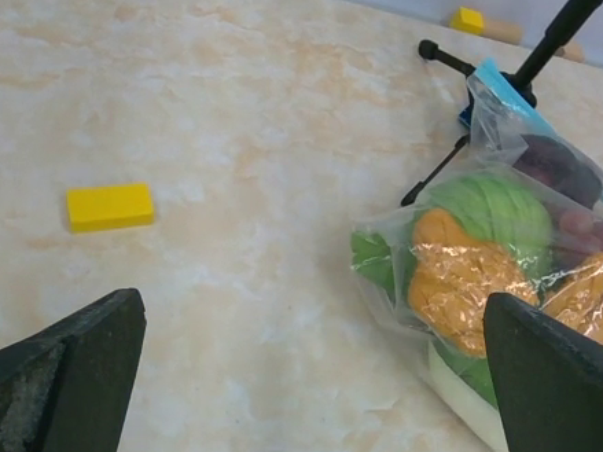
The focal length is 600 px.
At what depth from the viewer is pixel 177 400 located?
331 millimetres

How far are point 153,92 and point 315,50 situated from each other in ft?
0.517

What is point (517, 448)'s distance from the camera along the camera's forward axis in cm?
12.4

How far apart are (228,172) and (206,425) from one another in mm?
178

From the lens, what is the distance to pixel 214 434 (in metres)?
0.327

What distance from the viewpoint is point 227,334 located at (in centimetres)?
36.0

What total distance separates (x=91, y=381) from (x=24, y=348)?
16 millimetres

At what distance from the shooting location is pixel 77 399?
0.110 meters

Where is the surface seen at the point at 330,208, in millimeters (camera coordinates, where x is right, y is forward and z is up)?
(21, 435, 13)

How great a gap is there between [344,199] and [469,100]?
6.43 inches

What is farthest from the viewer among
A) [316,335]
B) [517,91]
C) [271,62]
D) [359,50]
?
[359,50]

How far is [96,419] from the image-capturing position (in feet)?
0.392

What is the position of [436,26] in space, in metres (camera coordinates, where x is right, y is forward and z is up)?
(0.137, 0.603, 0.203)

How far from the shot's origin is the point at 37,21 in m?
0.450

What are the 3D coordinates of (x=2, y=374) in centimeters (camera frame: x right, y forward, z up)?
(-4.6, 9.1, -2.3)

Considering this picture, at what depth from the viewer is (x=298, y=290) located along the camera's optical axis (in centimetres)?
39.1

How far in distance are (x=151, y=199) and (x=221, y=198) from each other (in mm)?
48

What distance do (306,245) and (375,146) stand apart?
0.394 feet

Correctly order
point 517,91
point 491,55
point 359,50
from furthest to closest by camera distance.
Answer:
point 491,55 > point 359,50 > point 517,91

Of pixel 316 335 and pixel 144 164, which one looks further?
pixel 144 164

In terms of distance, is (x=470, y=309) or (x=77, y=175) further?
(x=77, y=175)

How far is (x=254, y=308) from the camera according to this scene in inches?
14.75

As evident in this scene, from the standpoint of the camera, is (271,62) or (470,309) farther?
(271,62)
